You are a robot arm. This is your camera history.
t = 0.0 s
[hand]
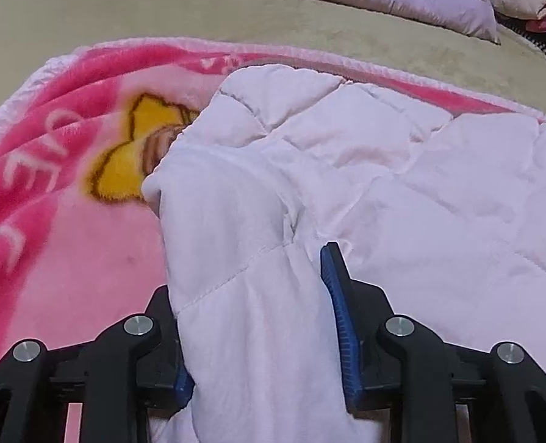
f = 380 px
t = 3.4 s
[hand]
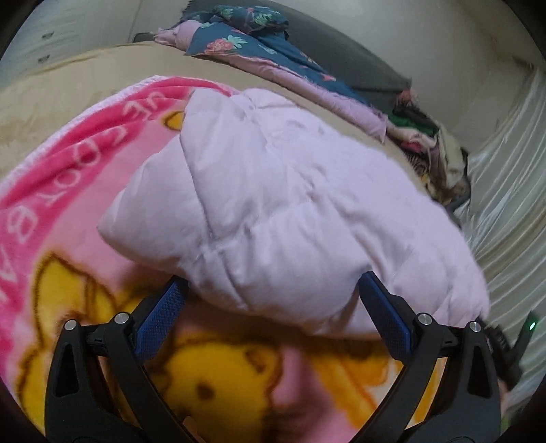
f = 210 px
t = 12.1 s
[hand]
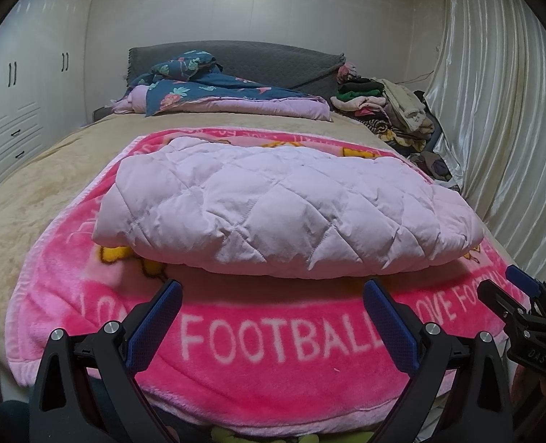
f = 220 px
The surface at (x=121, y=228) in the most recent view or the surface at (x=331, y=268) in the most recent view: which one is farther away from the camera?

The surface at (x=331, y=268) in the most recent view

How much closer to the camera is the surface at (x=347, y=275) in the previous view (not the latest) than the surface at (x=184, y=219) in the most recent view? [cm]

9.3 cm

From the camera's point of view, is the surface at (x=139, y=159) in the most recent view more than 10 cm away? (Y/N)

Y

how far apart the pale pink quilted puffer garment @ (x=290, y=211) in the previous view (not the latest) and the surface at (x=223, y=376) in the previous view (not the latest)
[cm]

12.1 cm

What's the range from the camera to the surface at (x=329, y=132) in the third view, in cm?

106.7 cm

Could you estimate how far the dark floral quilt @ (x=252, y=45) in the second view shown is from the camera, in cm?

82.8 cm

